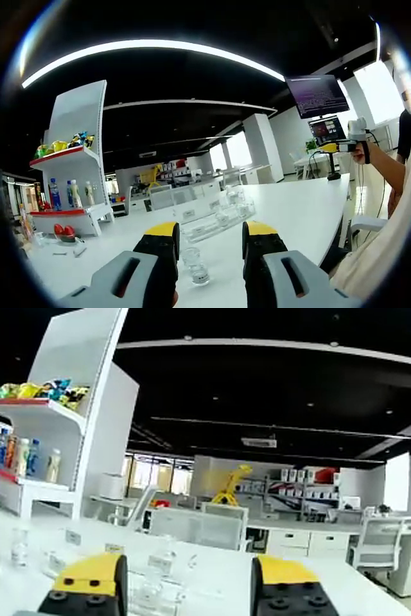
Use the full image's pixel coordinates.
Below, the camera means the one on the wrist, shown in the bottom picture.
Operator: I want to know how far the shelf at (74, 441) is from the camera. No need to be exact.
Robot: 129cm
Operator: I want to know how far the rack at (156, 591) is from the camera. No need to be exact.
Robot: 47cm
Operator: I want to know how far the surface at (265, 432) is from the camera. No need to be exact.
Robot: 554cm
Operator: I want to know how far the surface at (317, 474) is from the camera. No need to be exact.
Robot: 606cm
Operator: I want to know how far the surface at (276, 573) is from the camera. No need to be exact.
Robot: 9cm
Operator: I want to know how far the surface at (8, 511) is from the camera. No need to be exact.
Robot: 94cm
